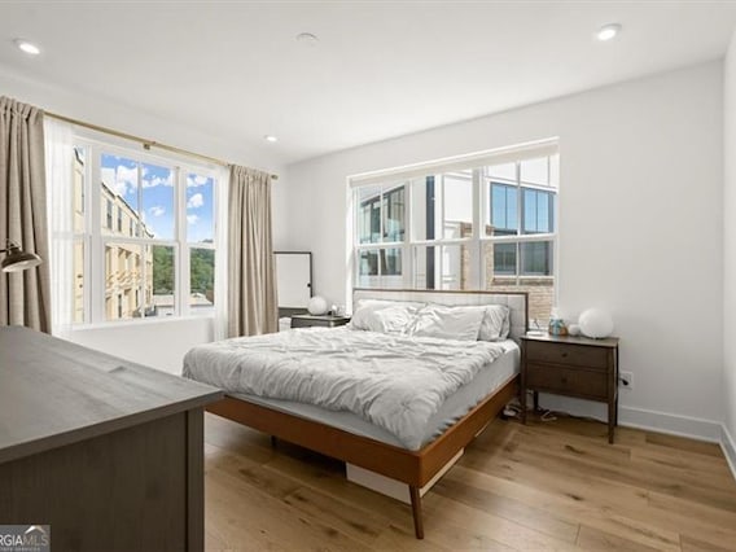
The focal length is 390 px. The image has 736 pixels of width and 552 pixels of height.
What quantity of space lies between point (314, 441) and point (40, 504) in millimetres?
1531

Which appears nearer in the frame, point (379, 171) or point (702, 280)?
point (702, 280)

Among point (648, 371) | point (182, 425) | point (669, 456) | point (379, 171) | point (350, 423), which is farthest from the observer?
point (379, 171)

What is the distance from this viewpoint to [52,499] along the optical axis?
720 mm

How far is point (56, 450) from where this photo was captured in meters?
0.73

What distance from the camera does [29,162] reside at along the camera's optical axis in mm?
3017

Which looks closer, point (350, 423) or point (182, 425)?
point (182, 425)

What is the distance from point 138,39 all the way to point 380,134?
2.29 meters

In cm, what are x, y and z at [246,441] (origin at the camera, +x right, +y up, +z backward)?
(-86, -118, -280)

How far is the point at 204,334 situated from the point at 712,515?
14.1 ft

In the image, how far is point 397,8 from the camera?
2.19m

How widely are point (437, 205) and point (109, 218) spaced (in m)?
3.20

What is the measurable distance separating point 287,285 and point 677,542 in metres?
4.27

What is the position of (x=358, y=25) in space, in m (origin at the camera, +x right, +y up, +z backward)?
(-0.06, 1.52, -2.36)

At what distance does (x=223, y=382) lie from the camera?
2576 mm

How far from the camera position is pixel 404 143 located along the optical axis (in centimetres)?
423

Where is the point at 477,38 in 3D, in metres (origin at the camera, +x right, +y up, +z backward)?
(0.70, 1.52, -2.45)

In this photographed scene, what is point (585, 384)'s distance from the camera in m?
2.74

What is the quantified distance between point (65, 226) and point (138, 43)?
5.38 ft

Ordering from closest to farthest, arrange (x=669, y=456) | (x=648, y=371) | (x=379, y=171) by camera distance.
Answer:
(x=669, y=456) → (x=648, y=371) → (x=379, y=171)

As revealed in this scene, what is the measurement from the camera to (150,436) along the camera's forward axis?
841mm

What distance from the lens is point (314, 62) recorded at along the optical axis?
9.15ft

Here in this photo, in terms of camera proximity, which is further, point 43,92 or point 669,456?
point 43,92
